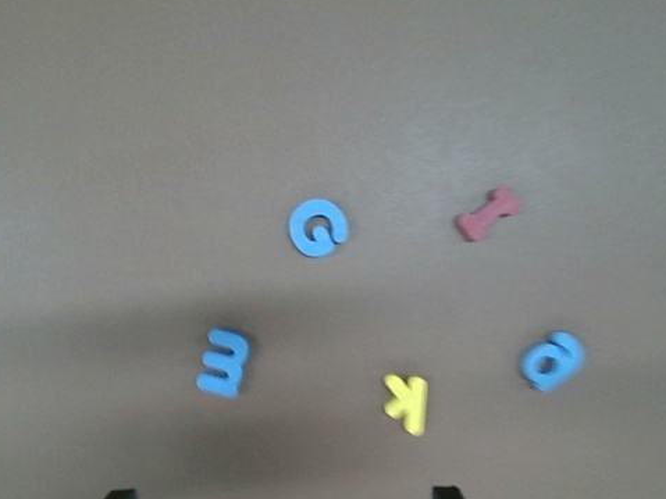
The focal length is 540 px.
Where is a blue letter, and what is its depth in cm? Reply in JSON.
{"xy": [316, 245], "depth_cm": 31.3}
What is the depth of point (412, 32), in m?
0.30
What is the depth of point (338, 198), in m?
0.31
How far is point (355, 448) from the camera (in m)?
0.33
